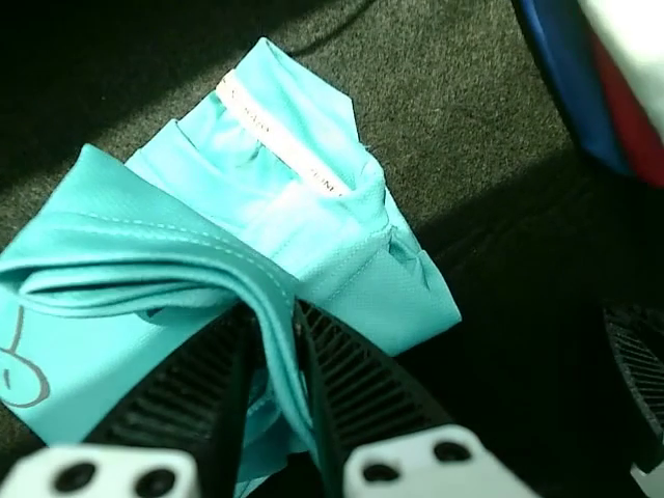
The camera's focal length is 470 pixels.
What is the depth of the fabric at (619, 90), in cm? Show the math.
Real size ≈ 5.6 cm
Endpoints: (596, 36), (659, 186)
Size in pixels = sqrt((659 - 596)^2 + (186 - 36)^2) = 163 px
Distance from the camera = focal length * real size / size in pixels = 470 * 5.6 / 163 = 16.1 cm
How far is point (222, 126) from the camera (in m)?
0.170
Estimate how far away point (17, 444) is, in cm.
19.5
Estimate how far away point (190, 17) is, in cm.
18.0
